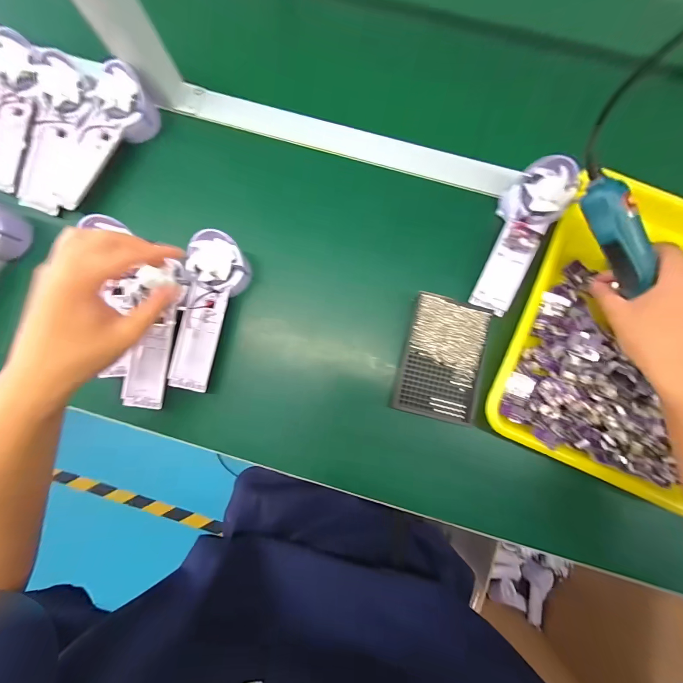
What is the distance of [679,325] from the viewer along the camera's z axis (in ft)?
0.858

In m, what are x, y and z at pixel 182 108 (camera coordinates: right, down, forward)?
(-0.210, -0.306, 0.396)

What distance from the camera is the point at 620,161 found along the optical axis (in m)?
0.583

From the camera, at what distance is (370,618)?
318 millimetres

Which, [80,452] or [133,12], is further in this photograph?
[80,452]

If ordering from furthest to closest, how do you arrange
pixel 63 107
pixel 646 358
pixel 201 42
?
pixel 201 42 > pixel 63 107 > pixel 646 358

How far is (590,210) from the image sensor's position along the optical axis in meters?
0.288

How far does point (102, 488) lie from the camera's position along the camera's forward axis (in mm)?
1053

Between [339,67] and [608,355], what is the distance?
3.400 feet

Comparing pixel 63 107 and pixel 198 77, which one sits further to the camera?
pixel 198 77

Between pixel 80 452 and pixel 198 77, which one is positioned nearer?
pixel 198 77

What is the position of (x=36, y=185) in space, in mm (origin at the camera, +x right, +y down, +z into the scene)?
(-375, -192, 370)

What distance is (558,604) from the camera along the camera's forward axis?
89.3 cm

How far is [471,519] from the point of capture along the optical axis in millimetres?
395

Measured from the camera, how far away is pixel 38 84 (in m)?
0.349

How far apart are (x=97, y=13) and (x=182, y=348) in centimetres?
34.5

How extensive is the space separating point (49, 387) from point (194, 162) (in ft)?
1.253

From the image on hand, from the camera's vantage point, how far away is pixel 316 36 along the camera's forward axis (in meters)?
0.844

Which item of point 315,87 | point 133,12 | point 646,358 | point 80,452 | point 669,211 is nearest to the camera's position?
point 646,358

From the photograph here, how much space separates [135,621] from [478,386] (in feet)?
1.247

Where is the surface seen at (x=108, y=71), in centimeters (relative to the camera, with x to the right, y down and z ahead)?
(-27.2, -31.6, 35.1)

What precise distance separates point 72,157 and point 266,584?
1.796 feet

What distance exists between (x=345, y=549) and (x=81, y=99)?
638mm
